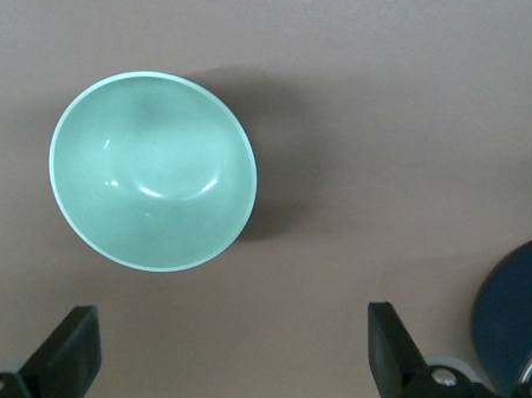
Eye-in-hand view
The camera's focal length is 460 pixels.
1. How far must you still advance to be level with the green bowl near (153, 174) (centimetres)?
About 18.4cm.
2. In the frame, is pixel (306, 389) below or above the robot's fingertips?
Below.
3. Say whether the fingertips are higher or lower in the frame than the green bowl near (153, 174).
Lower.
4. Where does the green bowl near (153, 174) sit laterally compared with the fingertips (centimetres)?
7.2cm to the left.
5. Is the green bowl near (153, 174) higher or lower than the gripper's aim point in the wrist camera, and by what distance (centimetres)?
1.6cm up.
